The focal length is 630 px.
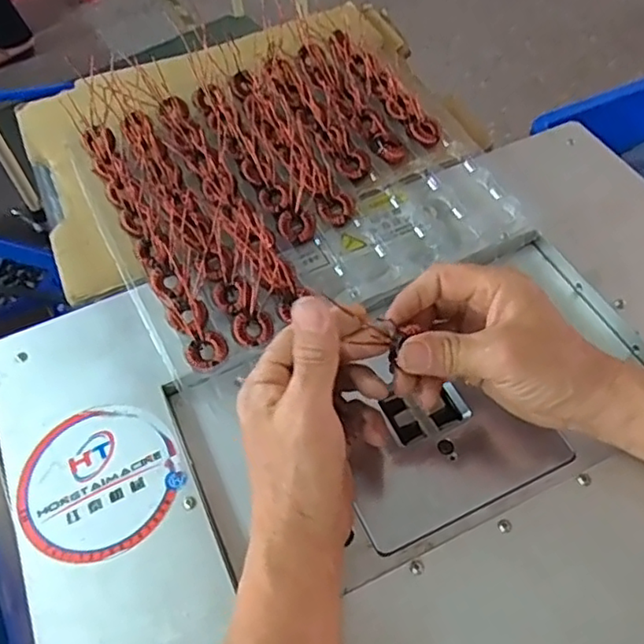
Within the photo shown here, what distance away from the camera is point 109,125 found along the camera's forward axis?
20.50 inches

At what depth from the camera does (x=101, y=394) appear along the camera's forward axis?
419 millimetres

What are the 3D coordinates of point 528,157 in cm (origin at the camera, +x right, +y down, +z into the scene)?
(16.5, -13.1, 50.3)

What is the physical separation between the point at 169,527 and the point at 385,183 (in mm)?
297

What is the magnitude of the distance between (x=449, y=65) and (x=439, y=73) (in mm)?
42

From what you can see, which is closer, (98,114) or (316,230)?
(316,230)

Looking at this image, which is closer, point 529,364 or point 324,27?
point 529,364

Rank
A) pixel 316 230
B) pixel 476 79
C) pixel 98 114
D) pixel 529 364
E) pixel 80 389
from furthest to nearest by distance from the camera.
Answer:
pixel 476 79, pixel 98 114, pixel 316 230, pixel 80 389, pixel 529 364

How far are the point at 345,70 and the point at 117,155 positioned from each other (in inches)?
8.23

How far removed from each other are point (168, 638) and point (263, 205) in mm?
300

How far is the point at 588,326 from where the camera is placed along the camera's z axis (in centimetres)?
45.1

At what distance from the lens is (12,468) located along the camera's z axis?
0.397 metres

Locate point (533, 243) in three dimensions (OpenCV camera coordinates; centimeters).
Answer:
(16.3, -6.0, 48.3)

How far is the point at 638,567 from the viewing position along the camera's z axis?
333mm

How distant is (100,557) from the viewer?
356 millimetres

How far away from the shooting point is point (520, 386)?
0.335 meters

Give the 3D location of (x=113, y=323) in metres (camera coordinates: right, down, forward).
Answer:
(-0.149, 0.001, 0.449)

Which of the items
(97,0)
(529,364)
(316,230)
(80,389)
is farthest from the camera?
(97,0)

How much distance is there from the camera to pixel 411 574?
34.0 cm

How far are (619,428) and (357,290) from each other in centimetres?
19.2

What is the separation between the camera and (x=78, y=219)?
1.669 feet

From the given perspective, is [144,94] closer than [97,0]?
Yes

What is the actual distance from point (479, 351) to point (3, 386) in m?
0.316
